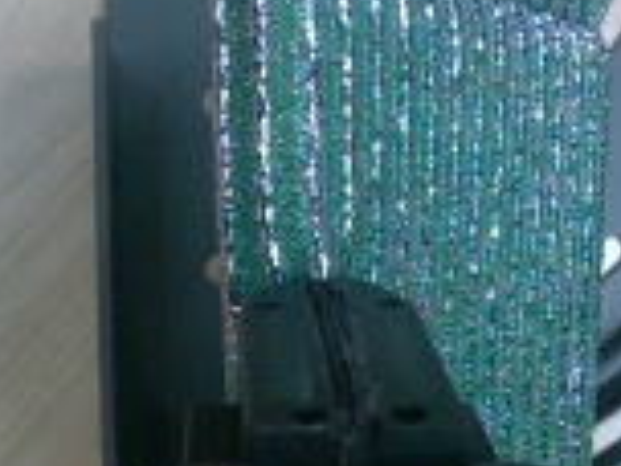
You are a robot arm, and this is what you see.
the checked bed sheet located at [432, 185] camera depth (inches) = no checked bed sheet in this image
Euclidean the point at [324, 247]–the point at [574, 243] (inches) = 2.8
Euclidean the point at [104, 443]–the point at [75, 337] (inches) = 1.1
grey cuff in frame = no
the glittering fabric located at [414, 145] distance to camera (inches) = 5.7
